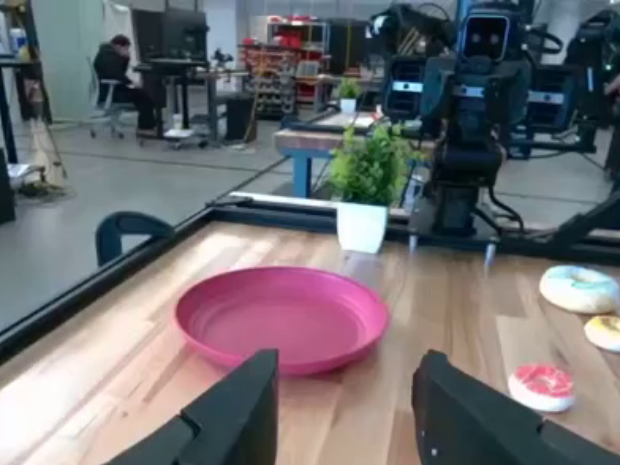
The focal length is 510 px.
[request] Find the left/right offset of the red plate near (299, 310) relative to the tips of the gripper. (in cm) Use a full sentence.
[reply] The left/right displacement of the red plate near (299, 310) relative to the tool tip is 2.2 centimeters left.
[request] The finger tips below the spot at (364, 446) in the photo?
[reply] No.
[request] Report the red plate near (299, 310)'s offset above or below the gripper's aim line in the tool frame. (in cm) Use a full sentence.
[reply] The gripper's vertical error to the red plate near (299, 310), expressed in its own frame, is 14.5 centimeters down.
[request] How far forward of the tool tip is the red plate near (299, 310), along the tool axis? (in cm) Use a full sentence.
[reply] Depth-wise, along the approach, the red plate near (299, 310) lies in front of the fingers by 39.3 centimeters.
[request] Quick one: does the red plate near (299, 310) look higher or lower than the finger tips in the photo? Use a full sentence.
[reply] In the photo, the red plate near (299, 310) appears higher than the finger tips.
